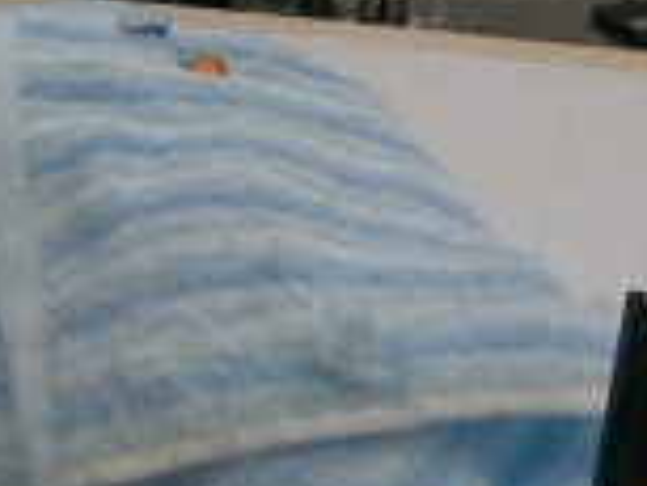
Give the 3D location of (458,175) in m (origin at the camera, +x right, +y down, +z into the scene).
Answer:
(0.045, -0.023, 0.342)

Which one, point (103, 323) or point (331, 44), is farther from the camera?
point (331, 44)

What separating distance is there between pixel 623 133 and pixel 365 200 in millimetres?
201

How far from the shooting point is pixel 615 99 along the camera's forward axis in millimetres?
395

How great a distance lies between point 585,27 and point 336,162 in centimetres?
220.7

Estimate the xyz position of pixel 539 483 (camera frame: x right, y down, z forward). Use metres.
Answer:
(0.037, 0.043, 0.173)

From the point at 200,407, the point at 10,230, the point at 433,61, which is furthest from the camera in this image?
the point at 433,61

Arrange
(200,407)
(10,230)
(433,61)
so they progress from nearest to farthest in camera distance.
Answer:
(200,407), (10,230), (433,61)

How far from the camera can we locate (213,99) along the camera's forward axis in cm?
20.4

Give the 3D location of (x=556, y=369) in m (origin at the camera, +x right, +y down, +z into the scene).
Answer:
(0.038, 0.022, 0.166)

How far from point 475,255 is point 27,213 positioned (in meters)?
0.089

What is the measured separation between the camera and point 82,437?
0.525 ft

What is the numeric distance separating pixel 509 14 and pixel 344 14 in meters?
0.428

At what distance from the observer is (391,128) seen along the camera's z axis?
0.225m

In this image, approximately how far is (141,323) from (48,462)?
1.23 inches

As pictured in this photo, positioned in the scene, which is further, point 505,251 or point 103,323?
point 505,251

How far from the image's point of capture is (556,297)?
7.12 inches

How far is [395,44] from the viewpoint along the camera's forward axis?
0.444 meters

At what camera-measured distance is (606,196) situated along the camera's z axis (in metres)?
0.332

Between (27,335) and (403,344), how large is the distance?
71mm

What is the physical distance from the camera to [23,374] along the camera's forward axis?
168 mm

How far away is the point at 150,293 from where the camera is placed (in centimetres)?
16.6
